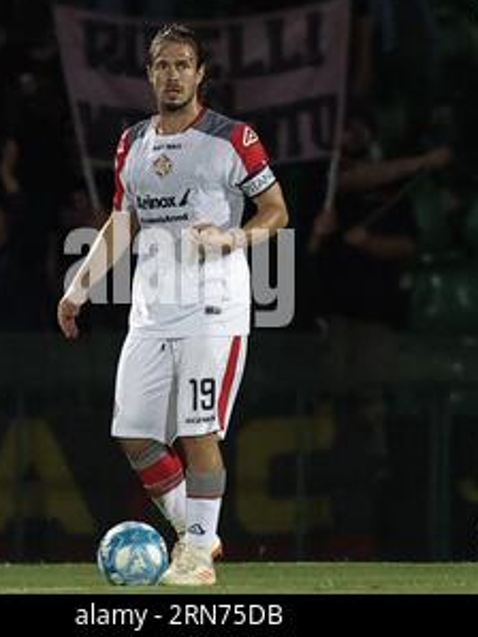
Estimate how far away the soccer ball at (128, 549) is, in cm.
1129.7
